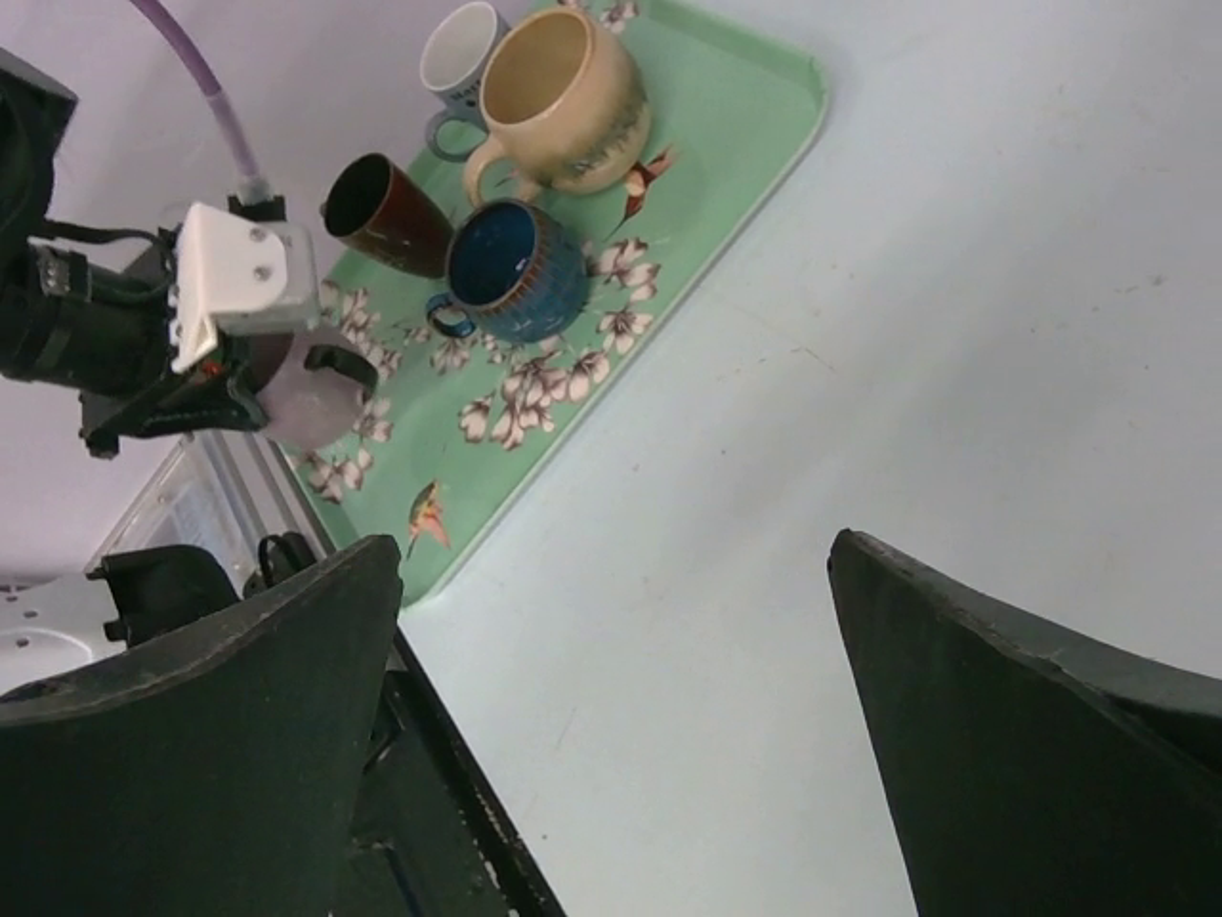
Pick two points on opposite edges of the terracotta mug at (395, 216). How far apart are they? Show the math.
Real size: about 6.0 cm
Endpoints: (374, 259), (412, 182)
Size in the image = sqrt((412 - 374)^2 + (259 - 182)^2) = 86 px
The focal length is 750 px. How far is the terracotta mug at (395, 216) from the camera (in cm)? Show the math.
Distance from the camera = focal length * real size / size in the image = 750 * 6.0 / 86 = 52.3 cm
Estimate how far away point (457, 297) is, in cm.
46.8
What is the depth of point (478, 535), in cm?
48.7
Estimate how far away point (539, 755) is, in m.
0.426
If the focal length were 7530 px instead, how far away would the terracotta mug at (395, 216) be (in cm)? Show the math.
Distance from the camera = focal length * real size / size in the image = 7530 * 6.0 / 86 = 525.3 cm
